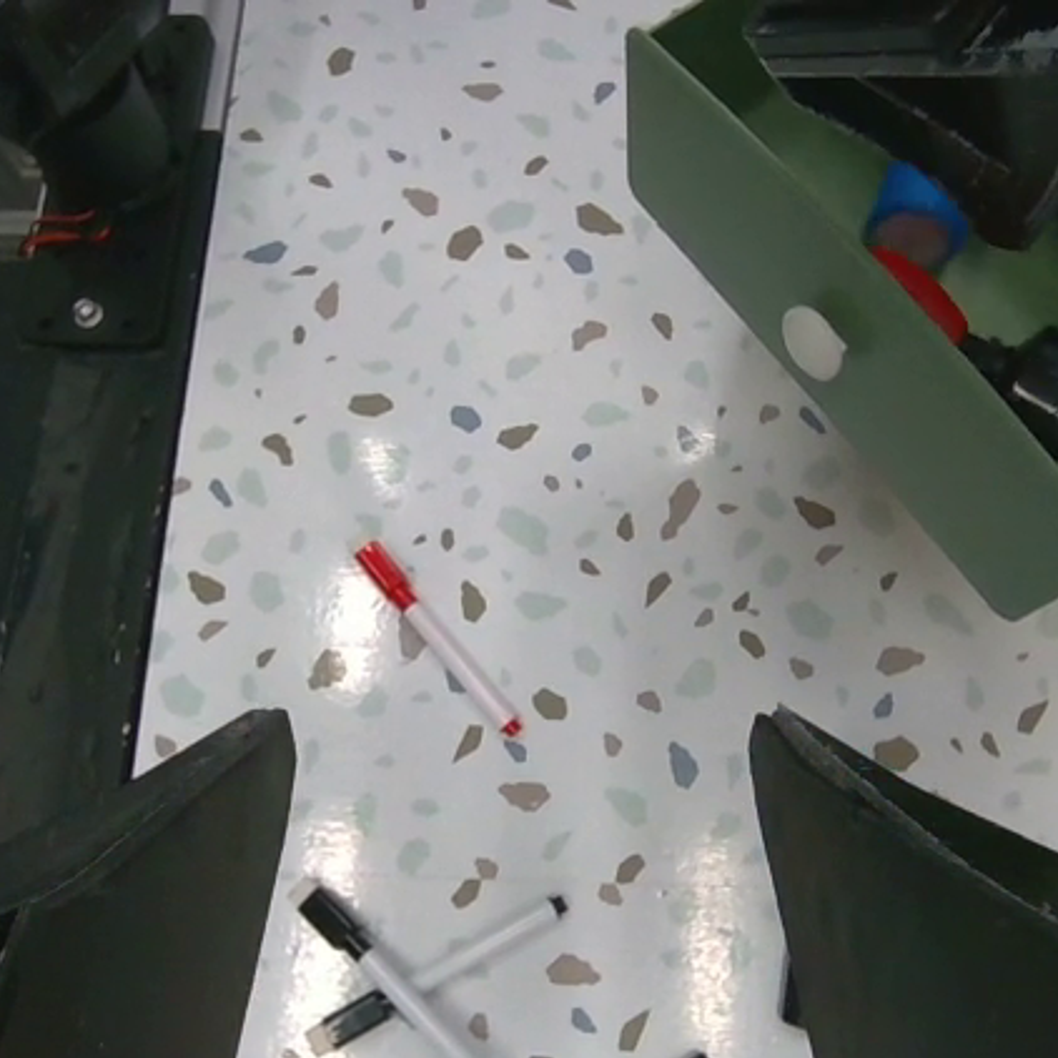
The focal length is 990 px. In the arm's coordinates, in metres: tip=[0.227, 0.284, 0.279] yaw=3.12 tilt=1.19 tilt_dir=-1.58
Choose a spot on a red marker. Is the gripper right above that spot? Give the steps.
Red marker: at (374, 562)
Spot straight below the gripper: (544, 862)
Offset right in the image ≈ -0.073 m
Offset up in the image ≈ 0.124 m
Image right, in the arm's axes = (cos(yaw), sin(yaw)) = (cos(3.12), sin(3.12)) = (-1.000, 0.022)
Image up, in the arm's axes = (-sin(yaw), cos(yaw)) = (-0.022, -1.000)
Move = offset right · image right + offset up · image up = -0.073 · (-1.000, 0.022) + 0.124 · (-0.022, -1.000) = (0.070, -0.126) m
Goal = tip + move = (0.227, 0.284) + (0.070, -0.126) = (0.297, 0.158) m
Distance to move = √(0.070² + (-0.126)²) = 0.144 m
Lined up (within 0.02 m)? 0.144 ≥ 0.02, so no
